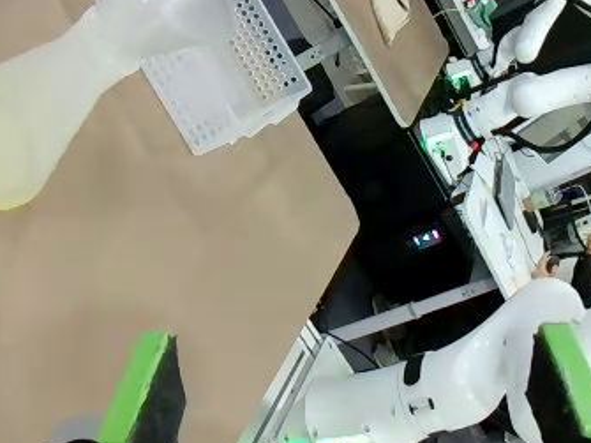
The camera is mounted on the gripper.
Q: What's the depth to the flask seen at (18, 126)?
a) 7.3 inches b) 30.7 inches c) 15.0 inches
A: c) 15.0 inches
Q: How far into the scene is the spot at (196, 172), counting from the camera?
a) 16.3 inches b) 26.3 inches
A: b) 26.3 inches
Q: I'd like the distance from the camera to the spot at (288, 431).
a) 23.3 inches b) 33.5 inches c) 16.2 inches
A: b) 33.5 inches
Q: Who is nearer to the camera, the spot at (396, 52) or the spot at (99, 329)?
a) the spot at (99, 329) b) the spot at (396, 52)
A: a) the spot at (99, 329)
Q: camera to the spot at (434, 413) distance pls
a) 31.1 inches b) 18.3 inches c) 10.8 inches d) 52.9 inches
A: a) 31.1 inches
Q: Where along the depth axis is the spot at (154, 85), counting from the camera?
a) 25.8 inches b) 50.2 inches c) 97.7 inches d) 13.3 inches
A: a) 25.8 inches
